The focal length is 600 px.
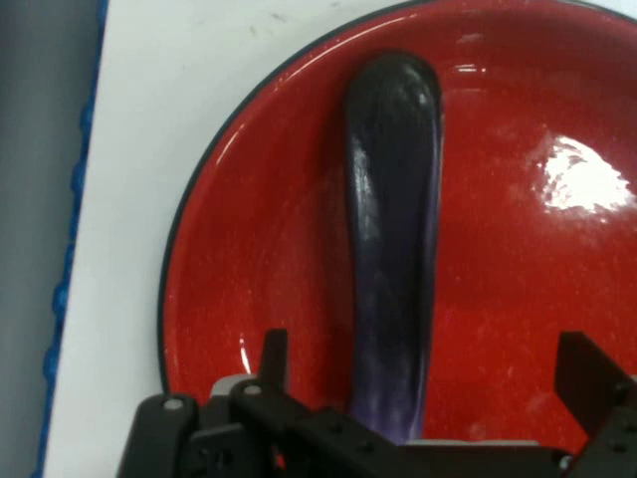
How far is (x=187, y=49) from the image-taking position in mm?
279

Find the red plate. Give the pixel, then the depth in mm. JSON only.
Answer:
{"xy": [269, 228], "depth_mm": 263}

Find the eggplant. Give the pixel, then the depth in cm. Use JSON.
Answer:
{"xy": [394, 198], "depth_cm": 22.7}

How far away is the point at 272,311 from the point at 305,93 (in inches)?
3.68

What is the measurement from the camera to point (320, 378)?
0.836ft

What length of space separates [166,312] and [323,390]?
0.240 feet

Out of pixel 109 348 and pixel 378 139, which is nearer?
pixel 378 139

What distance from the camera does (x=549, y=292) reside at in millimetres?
249

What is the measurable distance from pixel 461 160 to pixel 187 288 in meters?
0.127

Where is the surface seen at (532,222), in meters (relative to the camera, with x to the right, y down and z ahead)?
(0.089, -0.007, 0.252)

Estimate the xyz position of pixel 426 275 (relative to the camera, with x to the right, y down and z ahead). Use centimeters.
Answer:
(4.0, 1.4, 22.5)

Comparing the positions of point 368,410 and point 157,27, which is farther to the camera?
point 157,27

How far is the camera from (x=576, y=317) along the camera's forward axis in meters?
0.246

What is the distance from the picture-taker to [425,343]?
0.226 meters

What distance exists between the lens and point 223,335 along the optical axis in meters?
0.256

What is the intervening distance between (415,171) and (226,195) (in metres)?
0.080

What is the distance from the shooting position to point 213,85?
27.6cm

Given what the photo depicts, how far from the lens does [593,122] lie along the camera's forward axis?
0.253 meters
